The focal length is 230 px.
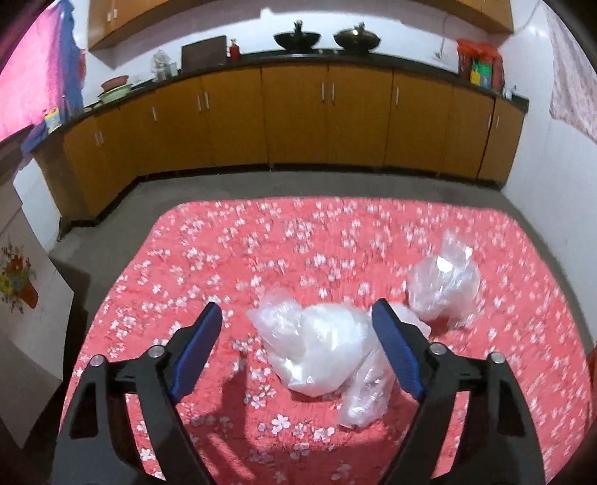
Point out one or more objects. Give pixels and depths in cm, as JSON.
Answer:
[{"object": "floral worktop", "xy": [224, 253], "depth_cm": 22.3}]

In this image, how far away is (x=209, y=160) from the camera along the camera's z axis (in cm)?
144.2

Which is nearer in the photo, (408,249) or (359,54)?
(408,249)

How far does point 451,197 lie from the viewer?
1.246 meters

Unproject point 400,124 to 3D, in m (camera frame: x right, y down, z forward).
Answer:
(0.632, -0.733, 1.185)

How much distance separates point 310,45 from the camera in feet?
3.568

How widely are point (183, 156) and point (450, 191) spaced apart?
1885mm

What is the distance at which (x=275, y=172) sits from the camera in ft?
4.901

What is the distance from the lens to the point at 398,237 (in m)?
0.232

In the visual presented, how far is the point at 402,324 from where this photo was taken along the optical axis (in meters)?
0.086

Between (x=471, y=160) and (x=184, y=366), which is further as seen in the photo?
(x=471, y=160)

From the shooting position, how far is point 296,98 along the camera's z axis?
114.7 centimetres

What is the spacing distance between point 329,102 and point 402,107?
450 mm

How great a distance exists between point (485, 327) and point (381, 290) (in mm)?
108

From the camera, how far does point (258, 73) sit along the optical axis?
3.437ft

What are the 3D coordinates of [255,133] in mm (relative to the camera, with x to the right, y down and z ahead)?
(-270, -689, 1309)

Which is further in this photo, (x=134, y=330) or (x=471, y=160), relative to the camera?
(x=471, y=160)

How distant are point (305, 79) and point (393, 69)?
52.2 centimetres
